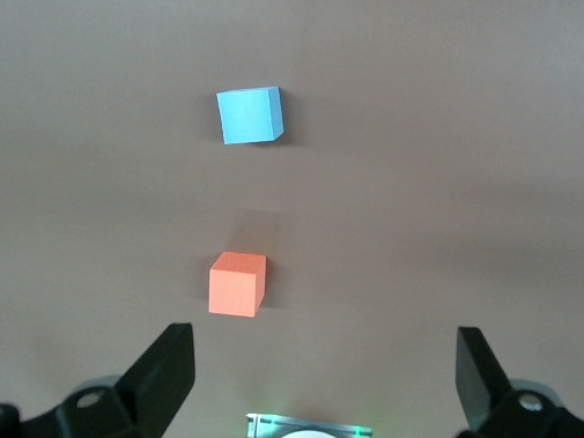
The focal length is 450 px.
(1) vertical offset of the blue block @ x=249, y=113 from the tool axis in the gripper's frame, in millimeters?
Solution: The TCP, moving up or down in the tool frame to center on the blue block @ x=249, y=113, needs to go 88 millimeters up.
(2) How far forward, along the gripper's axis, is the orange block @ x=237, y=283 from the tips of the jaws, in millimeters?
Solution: 403 millimeters or so.
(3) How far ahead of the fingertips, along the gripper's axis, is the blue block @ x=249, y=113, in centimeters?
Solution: 36.6 centimeters.
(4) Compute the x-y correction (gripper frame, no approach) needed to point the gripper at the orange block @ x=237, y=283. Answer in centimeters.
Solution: To line the gripper up with the orange block @ x=237, y=283 in its own frame, it should move 14.2 centimeters to the left and 12.9 centimeters down.
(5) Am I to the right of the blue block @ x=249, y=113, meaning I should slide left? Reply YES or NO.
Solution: YES
